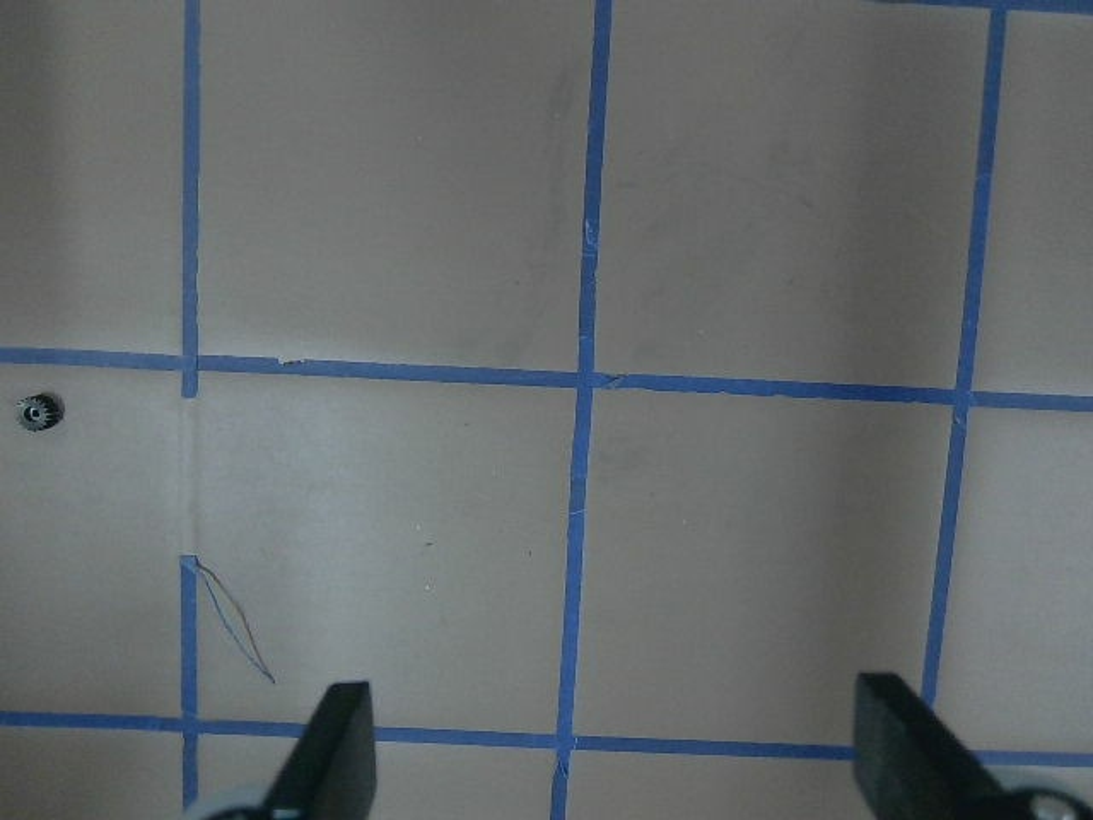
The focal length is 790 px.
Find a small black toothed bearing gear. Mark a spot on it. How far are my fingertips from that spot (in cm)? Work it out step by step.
Where the fingertips would meet: pixel (608, 696), depth ≈ 16.0 cm
Small black toothed bearing gear: pixel (40, 410), depth ≈ 48.9 cm
Forward = object depth - fingertip depth = 48.9 - 16.0 = 32.9 cm
Right of the fingertips ≈ -32.6 cm
Down from the fingertips ≈ -5.7 cm
Total distance = √(forward² + right² + down²) = √(32.9² + (-32.6)² + (-5.7)²) = 46.7 cm
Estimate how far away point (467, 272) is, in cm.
48.8
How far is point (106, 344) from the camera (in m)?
0.491
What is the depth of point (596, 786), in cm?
52.9
